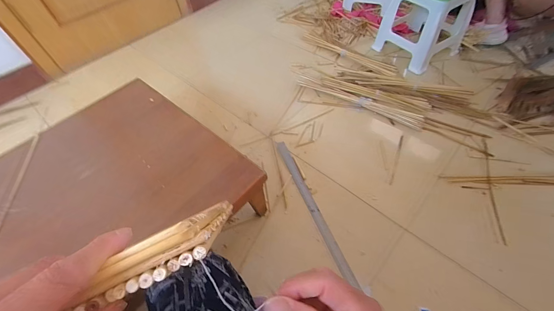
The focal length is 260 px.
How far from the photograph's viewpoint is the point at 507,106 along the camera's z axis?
42.17 inches

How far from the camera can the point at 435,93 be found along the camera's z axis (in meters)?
1.126

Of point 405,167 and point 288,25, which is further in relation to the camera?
point 288,25

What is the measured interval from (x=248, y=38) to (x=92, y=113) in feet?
3.343

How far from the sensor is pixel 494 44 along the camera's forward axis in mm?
1306

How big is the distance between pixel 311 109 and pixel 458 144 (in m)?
0.600

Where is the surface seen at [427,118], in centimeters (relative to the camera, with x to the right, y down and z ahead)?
(62.9, -15.5, 109.0)

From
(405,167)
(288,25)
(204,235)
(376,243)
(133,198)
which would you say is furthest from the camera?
(288,25)

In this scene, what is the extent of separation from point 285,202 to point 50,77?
4.982 ft

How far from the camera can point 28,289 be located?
13.4cm

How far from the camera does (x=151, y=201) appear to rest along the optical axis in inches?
27.38

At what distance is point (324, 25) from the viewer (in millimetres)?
1596

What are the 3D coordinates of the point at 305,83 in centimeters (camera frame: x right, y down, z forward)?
(13.8, -35.2, 126.9)

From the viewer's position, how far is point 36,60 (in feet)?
4.527

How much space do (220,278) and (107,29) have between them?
1.758 meters

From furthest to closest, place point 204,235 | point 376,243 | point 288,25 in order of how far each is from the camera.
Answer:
1. point 288,25
2. point 376,243
3. point 204,235

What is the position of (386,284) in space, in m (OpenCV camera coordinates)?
(0.309, 0.367, 0.740)

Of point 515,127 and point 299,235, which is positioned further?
point 515,127

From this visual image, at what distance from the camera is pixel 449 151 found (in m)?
1.012

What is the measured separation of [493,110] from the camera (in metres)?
1.093

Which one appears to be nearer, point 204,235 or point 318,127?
point 204,235

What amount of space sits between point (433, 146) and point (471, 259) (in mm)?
412

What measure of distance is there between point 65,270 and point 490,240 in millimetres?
1047
